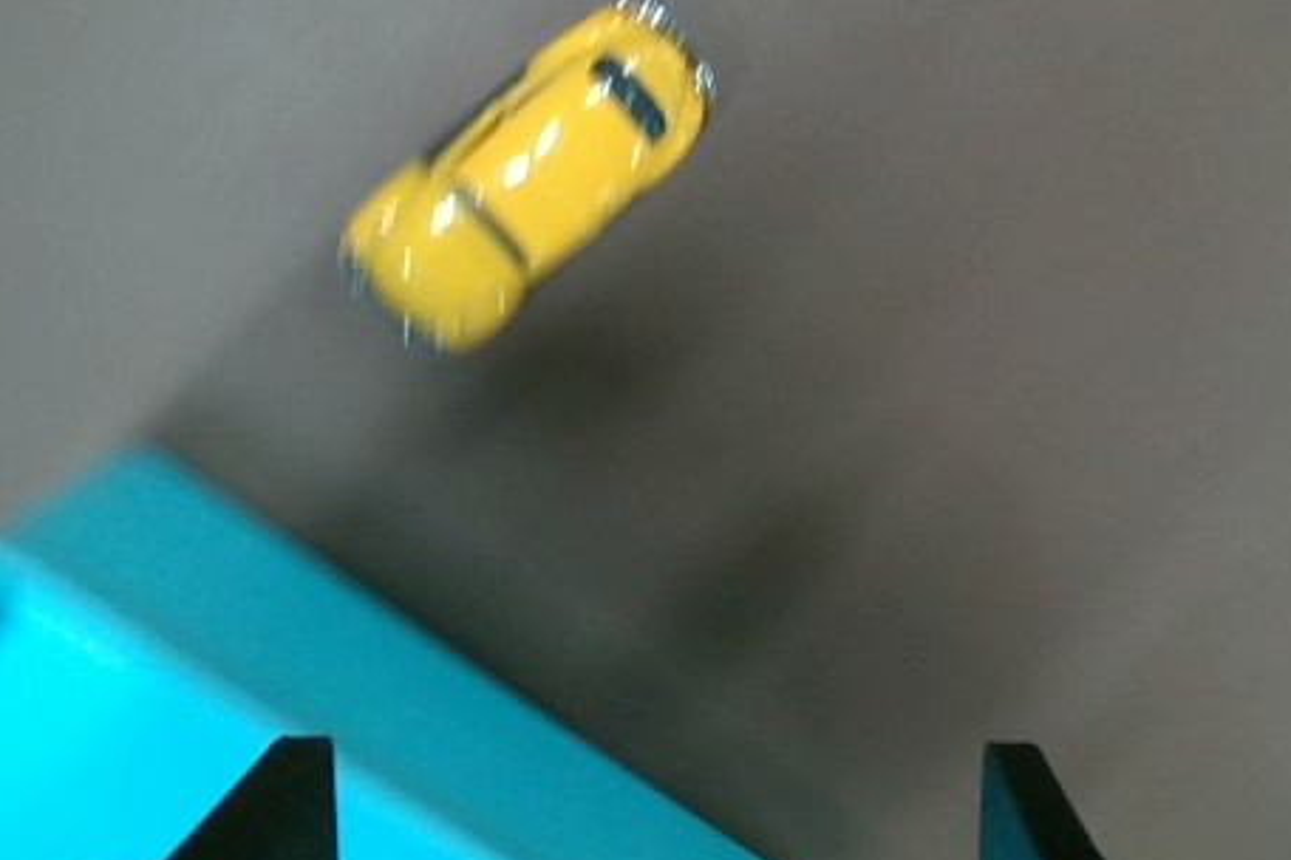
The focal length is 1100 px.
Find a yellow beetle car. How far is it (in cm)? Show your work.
Position in the image: (598, 117)
Endpoints: (382, 309), (681, 37)
Size in pixels = √((681 - 382)² + (309 - 37)²) = 404 px
Actual size ≈ 10.8 cm
Distance = focal length × actual size / size in pixels = 1100 × 10.8 / 404 = 29.4 cm
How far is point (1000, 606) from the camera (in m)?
0.376
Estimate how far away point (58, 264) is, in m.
0.288
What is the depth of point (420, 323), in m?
0.291
